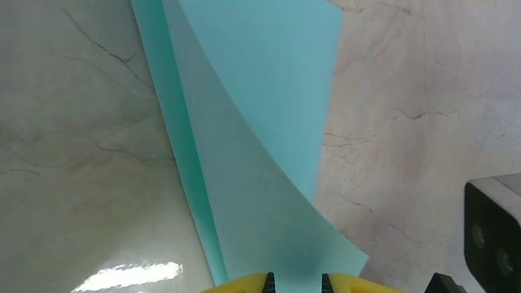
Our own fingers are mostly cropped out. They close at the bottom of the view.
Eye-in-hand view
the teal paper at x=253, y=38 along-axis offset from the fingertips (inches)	2
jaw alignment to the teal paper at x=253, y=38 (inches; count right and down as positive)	-1, -2
